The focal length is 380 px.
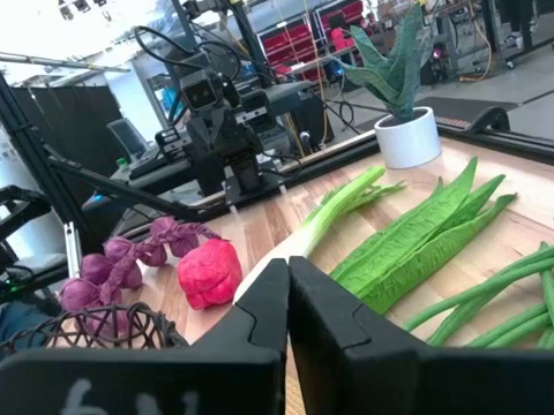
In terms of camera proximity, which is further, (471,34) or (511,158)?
(471,34)

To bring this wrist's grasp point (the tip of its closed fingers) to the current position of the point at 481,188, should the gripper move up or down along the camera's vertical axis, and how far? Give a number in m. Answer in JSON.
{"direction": "up", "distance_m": 0.040}

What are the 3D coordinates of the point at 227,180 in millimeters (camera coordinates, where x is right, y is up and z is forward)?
(-117, 64, 867)

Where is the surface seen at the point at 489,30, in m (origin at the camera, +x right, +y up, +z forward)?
(2.662, 2.224, 4.796)

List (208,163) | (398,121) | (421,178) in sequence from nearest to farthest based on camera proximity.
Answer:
(421,178)
(398,121)
(208,163)

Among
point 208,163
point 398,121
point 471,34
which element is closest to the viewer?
point 398,121

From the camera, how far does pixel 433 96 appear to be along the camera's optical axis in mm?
4768

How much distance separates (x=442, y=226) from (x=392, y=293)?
0.344ft

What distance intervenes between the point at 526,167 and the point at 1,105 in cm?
84.4

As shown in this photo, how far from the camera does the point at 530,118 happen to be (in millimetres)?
3073

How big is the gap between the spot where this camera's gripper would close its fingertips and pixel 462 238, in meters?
0.344

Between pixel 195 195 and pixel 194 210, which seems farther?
pixel 195 195

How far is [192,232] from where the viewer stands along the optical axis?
59.5cm

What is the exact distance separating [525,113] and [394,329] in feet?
12.479

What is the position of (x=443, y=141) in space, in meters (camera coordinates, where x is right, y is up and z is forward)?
(0.304, 0.122, 0.699)

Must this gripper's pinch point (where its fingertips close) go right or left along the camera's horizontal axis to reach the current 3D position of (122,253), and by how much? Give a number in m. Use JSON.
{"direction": "left", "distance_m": 0.247}

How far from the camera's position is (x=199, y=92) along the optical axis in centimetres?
57.8

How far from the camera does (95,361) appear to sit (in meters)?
0.032

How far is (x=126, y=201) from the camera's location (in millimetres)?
755

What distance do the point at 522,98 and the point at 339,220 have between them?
12.389ft

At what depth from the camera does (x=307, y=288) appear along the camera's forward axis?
3.25 inches

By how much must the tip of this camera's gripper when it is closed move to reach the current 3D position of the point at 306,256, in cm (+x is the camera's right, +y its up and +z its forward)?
(3.1, -3.9, 33.3)

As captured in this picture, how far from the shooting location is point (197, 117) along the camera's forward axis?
591 millimetres

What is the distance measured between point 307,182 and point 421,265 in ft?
1.404

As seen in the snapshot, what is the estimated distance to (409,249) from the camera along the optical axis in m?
0.362

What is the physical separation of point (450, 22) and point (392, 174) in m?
5.381

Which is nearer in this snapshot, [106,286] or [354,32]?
[106,286]
